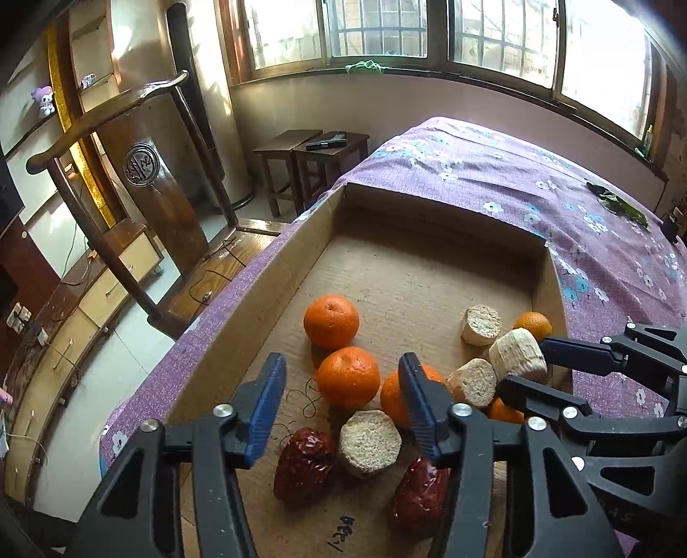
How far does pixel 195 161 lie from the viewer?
4.631 ft

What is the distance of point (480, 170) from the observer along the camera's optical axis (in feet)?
1.157

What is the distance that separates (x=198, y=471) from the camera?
0.048 meters

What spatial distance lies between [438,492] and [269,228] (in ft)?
2.444

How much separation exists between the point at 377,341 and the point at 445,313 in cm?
5.7

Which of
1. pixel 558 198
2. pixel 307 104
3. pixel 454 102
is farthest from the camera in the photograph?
pixel 307 104

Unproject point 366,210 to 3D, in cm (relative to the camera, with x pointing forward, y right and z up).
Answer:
(23.8, 2.1, 7.4)

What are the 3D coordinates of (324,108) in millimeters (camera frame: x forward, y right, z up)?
(1254, -107, 1036)

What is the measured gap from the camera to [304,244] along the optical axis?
202 mm

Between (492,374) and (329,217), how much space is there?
7.05 inches

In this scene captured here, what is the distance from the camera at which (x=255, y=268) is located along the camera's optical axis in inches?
9.00

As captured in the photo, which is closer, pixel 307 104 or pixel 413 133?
pixel 413 133

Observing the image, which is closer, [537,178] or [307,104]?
[537,178]

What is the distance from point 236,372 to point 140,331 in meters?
1.418

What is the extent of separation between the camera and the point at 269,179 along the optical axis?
1.433m

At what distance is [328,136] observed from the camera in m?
1.267

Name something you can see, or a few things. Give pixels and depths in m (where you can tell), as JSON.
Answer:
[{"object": "orange", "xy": [349, 377], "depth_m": 0.129}, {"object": "green leaf", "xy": [618, 204]}, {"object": "wooden chair", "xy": [129, 172]}, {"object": "shallow cardboard box", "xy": [442, 217], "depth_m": 0.217}]

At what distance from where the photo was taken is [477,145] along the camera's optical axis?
1.416ft
